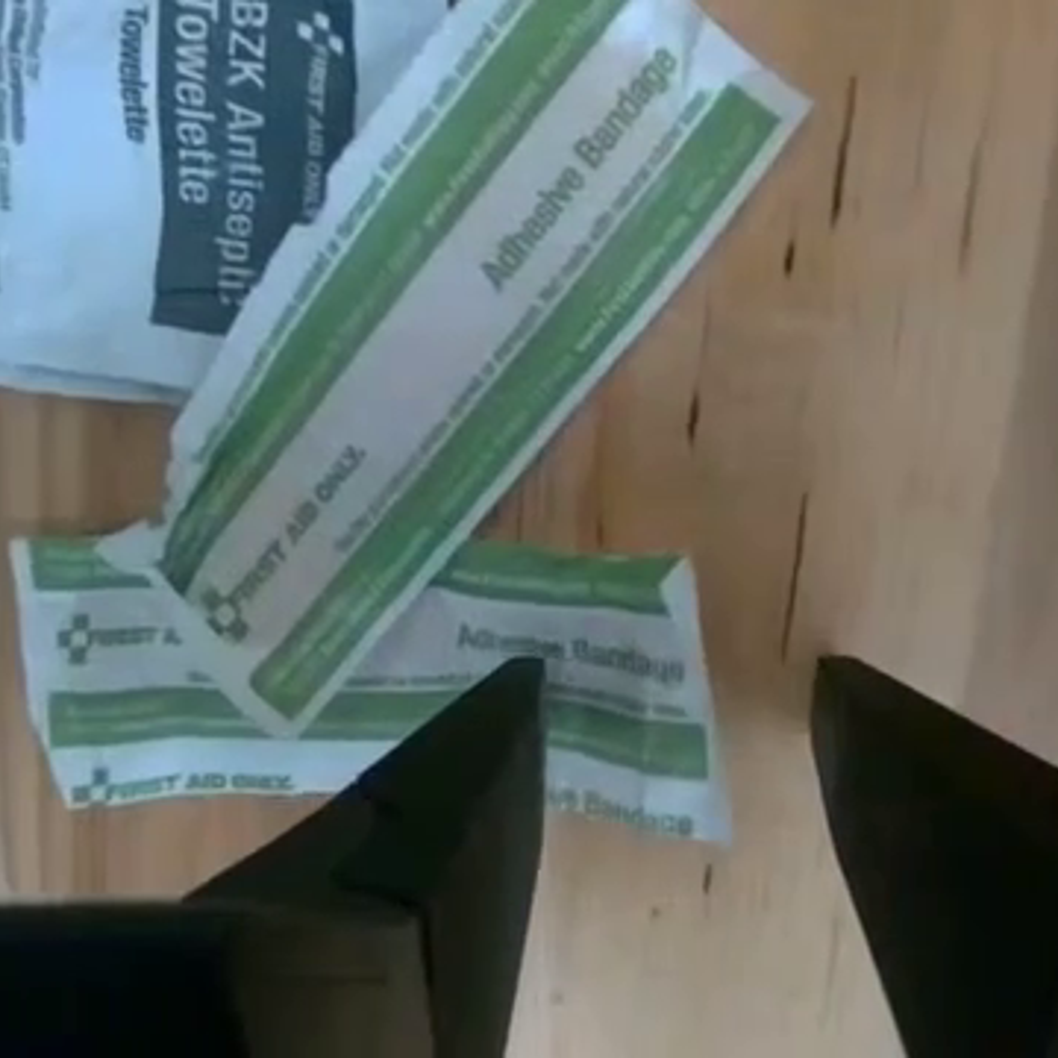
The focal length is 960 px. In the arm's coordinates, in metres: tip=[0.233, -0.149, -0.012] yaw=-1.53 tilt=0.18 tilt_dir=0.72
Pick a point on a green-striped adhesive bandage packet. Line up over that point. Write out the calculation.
Green-striped adhesive bandage packet: at (380, 706)
Spot straight below the gripper: (692, 686)
Gap right in the picture: about -0.037 m
Gap up in the picture: about -0.004 m
Picture right, in the arm's axes = (cos(yaw), sin(yaw)) = (cos(-1.53), sin(-1.53)) = (0.041, -0.999)
Picture up, in the arm's axes = (-sin(yaw), cos(yaw)) = (0.999, 0.041)
Move = gap right * picture right + gap up * picture up = -0.037 * (0.041, -0.999) + (-0.004) * (0.999, 0.041) = (-0.006, 0.037) m
Goal = tip + move = (0.233, -0.149) + (-0.006, 0.037) = (0.227, -0.112) m
Length of the move = sqrt((-0.006)^2 + 0.037^2) = 0.037 m
Lined up already (within 0.02 m)? 0.037 >= 0.02, so no
